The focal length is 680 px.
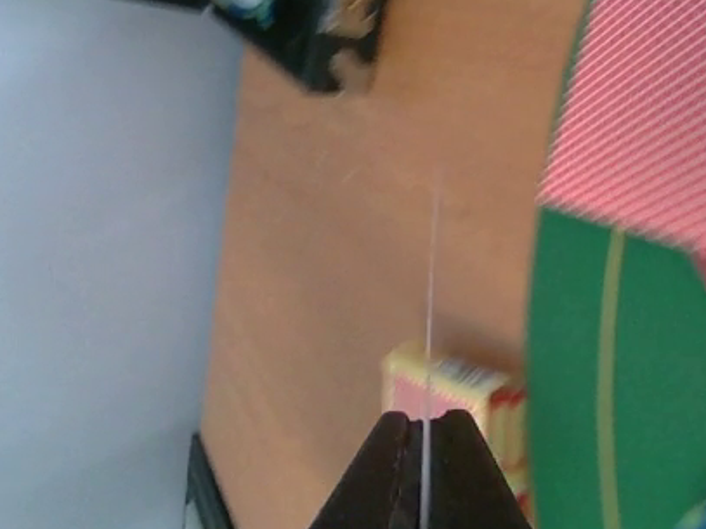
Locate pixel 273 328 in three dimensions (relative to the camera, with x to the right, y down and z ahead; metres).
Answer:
(-0.052, 0.042, 0.461)

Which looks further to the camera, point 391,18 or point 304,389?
point 304,389

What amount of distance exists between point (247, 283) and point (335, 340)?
0.520 ft

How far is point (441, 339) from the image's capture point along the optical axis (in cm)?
27.5

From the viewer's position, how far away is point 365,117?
332mm

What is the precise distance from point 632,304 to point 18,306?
0.536 m

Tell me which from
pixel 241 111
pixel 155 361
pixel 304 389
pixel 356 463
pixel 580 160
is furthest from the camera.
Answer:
pixel 155 361

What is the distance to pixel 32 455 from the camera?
65.3cm

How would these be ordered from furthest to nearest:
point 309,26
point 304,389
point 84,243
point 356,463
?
point 84,243, point 304,389, point 309,26, point 356,463

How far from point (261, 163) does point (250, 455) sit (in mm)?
208

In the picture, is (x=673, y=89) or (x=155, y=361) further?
(x=155, y=361)

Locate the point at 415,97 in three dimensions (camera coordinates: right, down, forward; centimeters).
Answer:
(2.7, -7.2, 28.8)

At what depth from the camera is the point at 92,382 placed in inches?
25.34

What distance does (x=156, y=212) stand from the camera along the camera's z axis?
1.951ft

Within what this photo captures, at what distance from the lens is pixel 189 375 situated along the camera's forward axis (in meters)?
0.676

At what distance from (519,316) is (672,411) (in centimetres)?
6.7

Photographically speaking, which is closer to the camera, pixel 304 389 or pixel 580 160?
pixel 580 160

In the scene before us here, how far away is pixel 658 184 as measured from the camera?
0.157 m

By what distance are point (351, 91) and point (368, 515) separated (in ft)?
0.917

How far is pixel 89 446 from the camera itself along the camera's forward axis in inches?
26.42

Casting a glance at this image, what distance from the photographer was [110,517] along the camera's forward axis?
0.715m

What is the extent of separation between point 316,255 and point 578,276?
0.692 feet

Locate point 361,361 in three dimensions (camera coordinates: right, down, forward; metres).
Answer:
(0.005, 0.048, 0.343)
